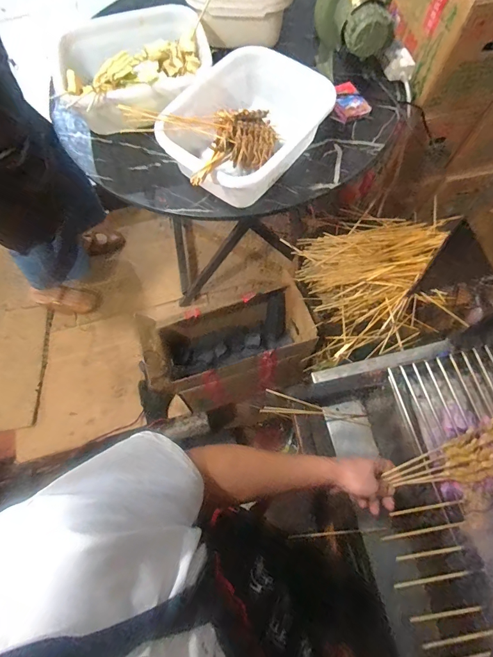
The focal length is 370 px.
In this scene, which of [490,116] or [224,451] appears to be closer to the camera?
[224,451]

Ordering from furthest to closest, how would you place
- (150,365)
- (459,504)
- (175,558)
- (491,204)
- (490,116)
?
(490,116), (150,365), (459,504), (491,204), (175,558)

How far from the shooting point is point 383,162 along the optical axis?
111.6 centimetres

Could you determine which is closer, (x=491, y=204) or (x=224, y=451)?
(x=491, y=204)

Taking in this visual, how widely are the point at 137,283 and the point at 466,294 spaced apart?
41.38 inches

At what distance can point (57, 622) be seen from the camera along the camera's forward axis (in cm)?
21.7

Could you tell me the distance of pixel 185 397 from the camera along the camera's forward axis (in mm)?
1048

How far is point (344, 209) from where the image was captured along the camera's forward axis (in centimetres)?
113.2

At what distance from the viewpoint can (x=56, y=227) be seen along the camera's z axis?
109.7cm

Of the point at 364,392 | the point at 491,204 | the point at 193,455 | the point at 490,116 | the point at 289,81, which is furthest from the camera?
the point at 490,116

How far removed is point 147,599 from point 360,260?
0.960m

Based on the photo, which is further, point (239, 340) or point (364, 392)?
point (239, 340)

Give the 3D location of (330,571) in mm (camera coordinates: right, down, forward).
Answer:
(180, 520, 787)

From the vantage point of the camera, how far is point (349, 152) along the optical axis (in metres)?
0.734

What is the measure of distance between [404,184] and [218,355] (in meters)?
0.861

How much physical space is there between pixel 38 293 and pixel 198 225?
0.653 meters

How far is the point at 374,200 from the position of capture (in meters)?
1.140

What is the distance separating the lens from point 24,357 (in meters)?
1.300

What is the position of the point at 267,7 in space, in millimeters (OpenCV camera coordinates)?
(44, -658, 754)

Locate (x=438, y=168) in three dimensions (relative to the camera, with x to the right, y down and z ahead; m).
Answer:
(0.641, -0.536, 1.229)

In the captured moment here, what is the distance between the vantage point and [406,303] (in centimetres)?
103.6

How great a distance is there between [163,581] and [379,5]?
0.900m

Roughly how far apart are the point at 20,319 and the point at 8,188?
0.583 metres
